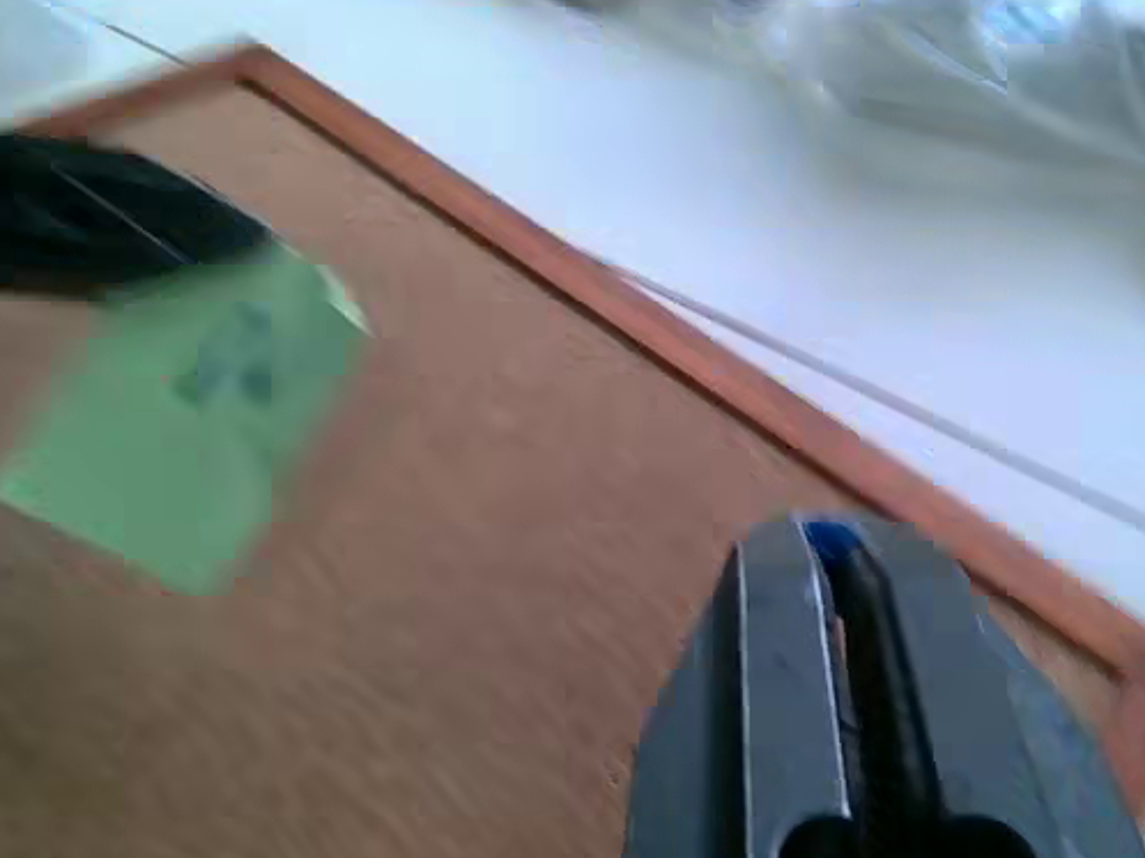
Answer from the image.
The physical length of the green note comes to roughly 0.071 m.
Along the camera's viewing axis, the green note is 0.186 m out.
